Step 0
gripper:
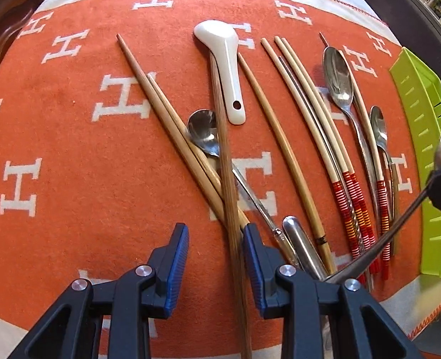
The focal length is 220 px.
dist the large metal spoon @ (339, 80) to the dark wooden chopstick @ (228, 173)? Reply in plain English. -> Approximately 5.6in.
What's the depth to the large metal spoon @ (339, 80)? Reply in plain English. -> Maybe 6.7in.
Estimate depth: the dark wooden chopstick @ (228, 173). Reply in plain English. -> Somewhere near 5.6in.
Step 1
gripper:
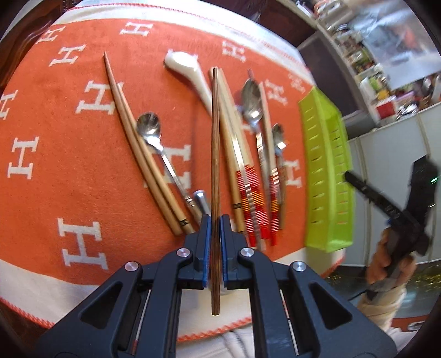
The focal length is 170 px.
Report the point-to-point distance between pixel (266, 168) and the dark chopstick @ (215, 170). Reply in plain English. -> About 4.1in apart.
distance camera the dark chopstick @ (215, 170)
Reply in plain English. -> Estimated at 5.3in.
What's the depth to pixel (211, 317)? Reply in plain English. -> About 5.5in.
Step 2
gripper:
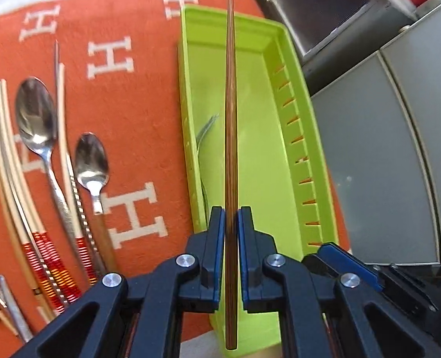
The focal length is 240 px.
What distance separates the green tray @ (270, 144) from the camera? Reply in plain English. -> It's about 9.3in away.
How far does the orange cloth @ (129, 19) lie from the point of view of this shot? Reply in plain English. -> The depth is 8.1in.
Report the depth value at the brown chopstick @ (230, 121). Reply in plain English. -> It's 5.3in away.
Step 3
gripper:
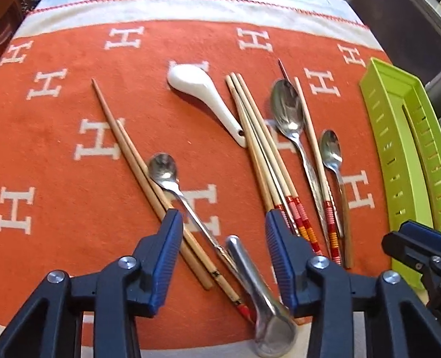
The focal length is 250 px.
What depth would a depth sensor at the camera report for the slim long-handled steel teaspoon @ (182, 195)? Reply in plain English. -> Depth: 8.4in.
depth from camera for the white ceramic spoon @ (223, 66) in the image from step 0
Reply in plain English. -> About 6.2in from the camera.
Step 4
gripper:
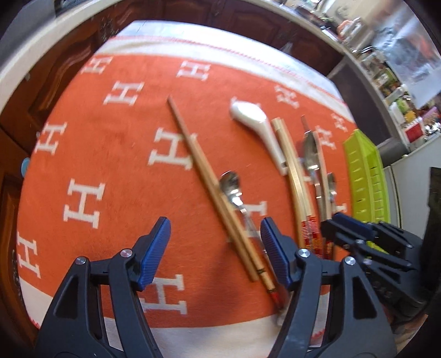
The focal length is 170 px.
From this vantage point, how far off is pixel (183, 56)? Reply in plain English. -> Close to 9.7in.
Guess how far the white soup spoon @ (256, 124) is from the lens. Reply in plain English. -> 8.2in, roughly.
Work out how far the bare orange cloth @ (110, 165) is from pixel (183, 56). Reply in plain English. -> Straight line: 8.9in.
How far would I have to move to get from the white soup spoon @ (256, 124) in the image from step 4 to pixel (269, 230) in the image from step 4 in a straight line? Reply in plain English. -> Roughly 5.8in.
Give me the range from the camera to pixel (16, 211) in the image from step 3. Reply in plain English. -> Depth: 7.1in.
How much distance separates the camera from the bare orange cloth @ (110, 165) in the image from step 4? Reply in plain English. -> Estimated at 6.1in.
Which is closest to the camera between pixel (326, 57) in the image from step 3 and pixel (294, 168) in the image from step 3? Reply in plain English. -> Pixel (294, 168) in the image from step 3 is the nearer one.
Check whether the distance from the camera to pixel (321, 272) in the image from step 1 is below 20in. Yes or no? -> yes
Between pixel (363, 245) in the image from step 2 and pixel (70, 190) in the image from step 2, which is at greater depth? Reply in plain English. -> I think pixel (363, 245) in the image from step 2.
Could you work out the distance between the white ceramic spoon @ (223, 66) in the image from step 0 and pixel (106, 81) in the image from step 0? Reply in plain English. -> Just about 3.8in.
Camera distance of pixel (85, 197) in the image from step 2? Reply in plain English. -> About 6.7in from the camera.
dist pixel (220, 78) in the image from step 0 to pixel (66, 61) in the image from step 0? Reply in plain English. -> 6.0in
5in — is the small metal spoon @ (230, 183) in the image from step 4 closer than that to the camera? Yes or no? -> no
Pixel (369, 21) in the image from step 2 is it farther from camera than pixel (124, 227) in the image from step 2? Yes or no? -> yes
